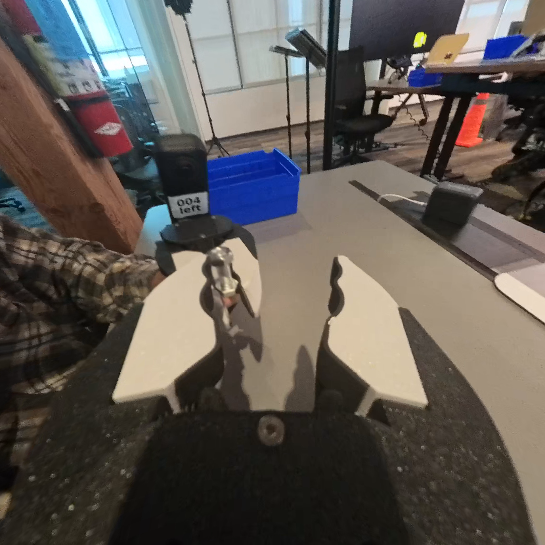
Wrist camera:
Is it the case that the point at (37, 142) is closer to the camera than the point at (20, 201)? Return a boolean. true
Does the point at (150, 357) fall at a range of less than 0.04 meters from the camera? Return a boolean. false
Would you say the point at (56, 214) or the point at (90, 41) is farther from the camera? Answer in a sentence. It's the point at (90, 41).
